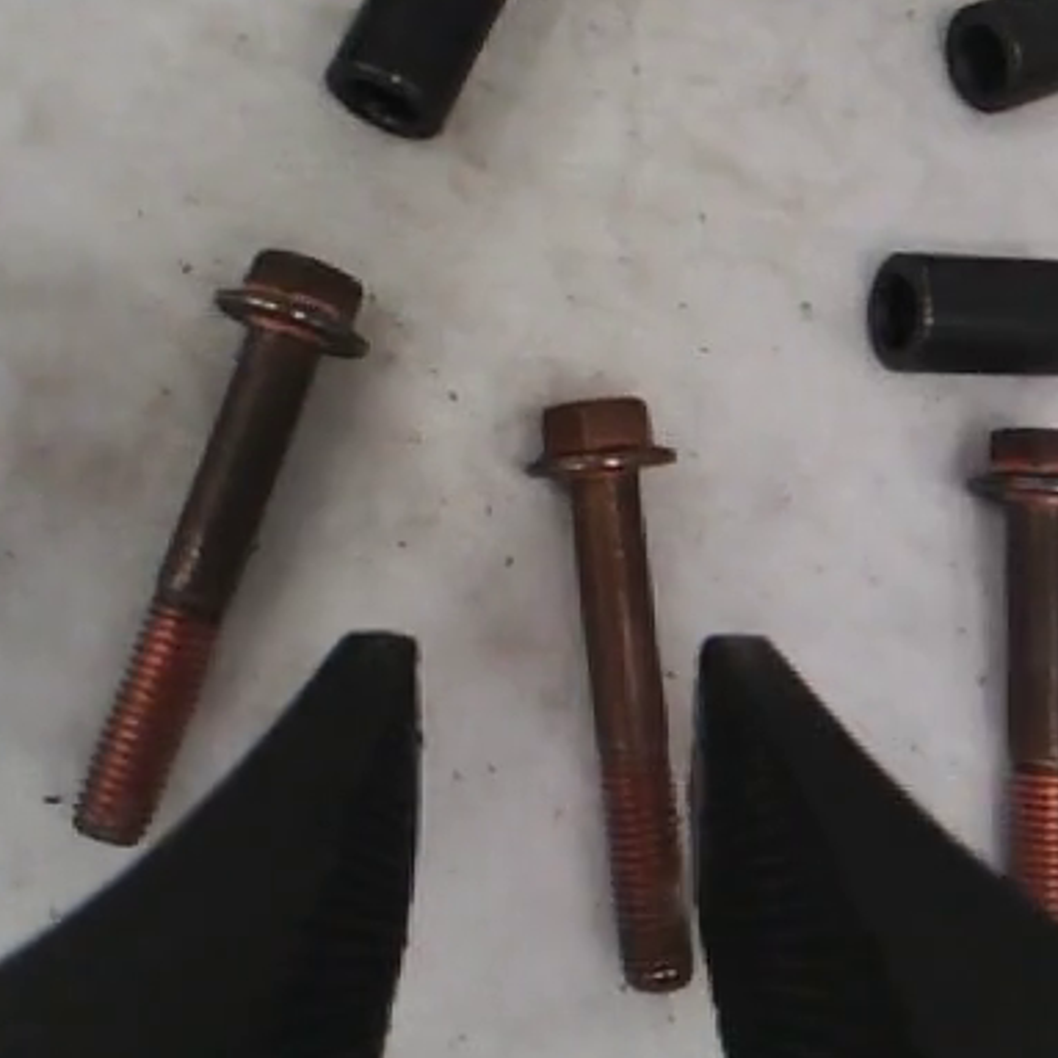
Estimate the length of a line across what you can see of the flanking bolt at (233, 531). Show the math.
Real size: about 6.9 cm
Opposite edges: (157, 808), (309, 257)
Size in the image = sqrt((309 - 157)^2 + (808 - 257)^2) = 572 px
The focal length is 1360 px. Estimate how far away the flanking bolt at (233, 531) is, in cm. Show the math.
Distance = focal length * real size / size in the image = 1360 * 6.9 / 572 = 16.4 cm
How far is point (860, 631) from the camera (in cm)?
19.3
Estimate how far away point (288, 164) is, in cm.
19.0
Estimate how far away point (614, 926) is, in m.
0.176
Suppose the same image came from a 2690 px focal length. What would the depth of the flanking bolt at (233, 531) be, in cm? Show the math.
Distance = focal length * real size / size in the image = 2690 * 6.9 / 572 = 32.4 cm
